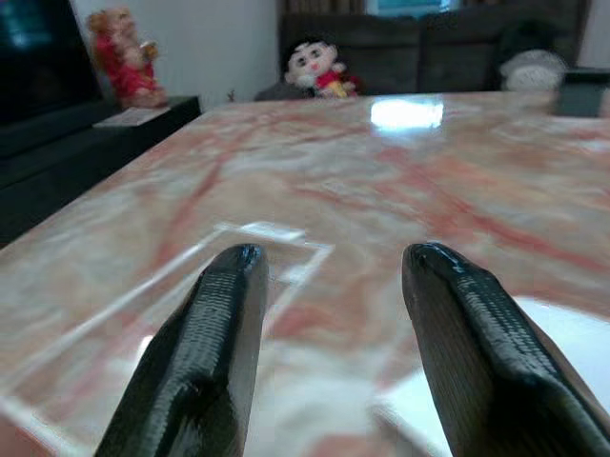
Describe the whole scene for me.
Two dark gripper fingers reach out over a glossy marble-patterned surface, with a clear flat item and a white flat item lying near them. In the background there is a dark sofa with a cartoon-like doll in front of it. A red and gold figurine stands on a dark ledge to the left, beside a dark screen.

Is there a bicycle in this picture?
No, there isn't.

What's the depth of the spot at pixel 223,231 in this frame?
352 mm.

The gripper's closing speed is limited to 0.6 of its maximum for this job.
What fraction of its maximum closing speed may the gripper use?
It may use up to 0.6 of its maximum closing speed.

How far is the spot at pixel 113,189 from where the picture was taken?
468 mm.

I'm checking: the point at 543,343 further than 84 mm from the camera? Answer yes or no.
No.

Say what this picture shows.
It shows a gripper's two dark fingers above a shiny marbled surface in a room with a dark sofa, a doll and a red figurine.

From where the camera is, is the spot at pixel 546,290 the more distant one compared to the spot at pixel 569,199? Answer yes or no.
No.

